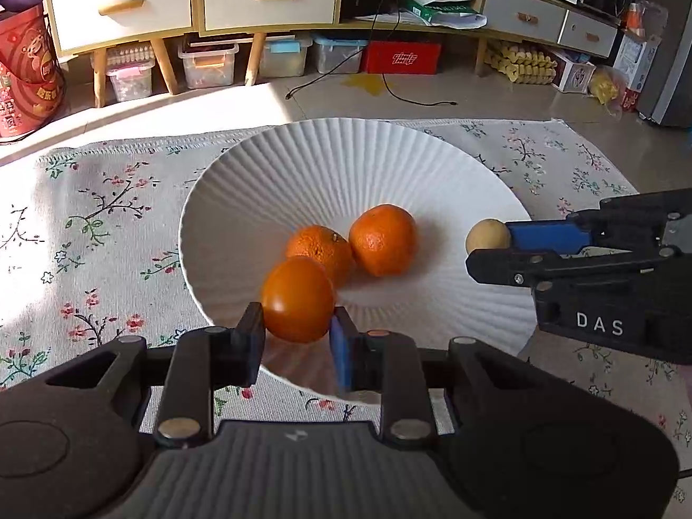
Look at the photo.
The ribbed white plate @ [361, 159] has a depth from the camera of 0.27 meters.
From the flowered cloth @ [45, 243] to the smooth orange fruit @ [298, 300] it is 0.19 meters.
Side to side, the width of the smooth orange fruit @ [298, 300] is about 0.03 meters.
